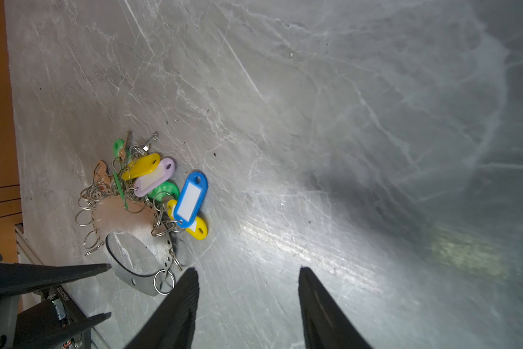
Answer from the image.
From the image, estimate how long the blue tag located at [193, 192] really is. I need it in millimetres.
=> about 49 millimetres
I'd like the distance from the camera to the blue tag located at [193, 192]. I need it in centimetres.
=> about 17.9 centimetres
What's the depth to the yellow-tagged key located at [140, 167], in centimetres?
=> about 20.4 centimetres
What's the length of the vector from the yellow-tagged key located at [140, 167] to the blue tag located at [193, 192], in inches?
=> about 2.6 inches
